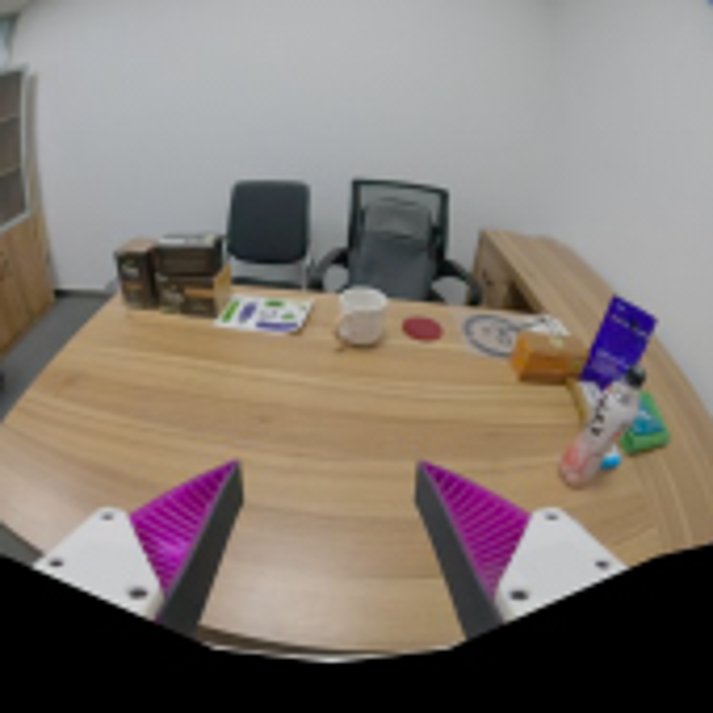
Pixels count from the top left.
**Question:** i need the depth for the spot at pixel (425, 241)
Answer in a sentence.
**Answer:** It's roughly 1.35 m from the lens.

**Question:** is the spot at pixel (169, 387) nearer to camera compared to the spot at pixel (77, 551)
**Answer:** no

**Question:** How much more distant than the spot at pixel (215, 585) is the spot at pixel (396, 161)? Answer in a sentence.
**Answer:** It's 1.31 m deeper.

